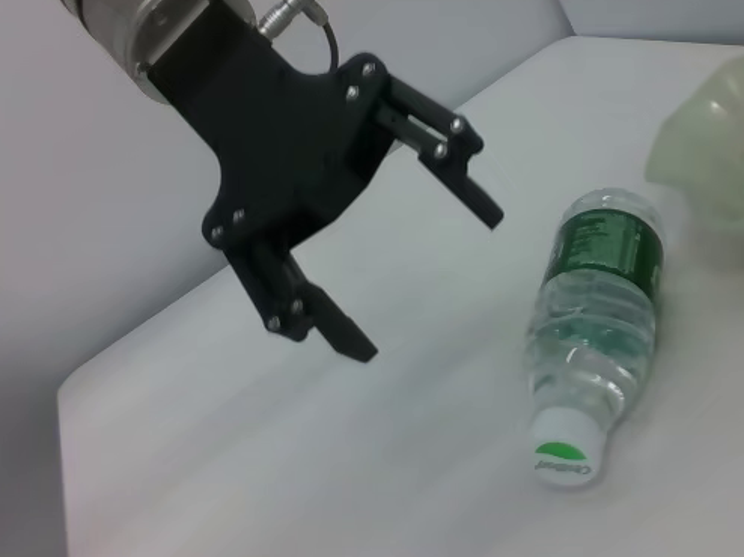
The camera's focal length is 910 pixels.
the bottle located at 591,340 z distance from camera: 41 centimeters
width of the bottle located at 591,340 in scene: 6 centimeters
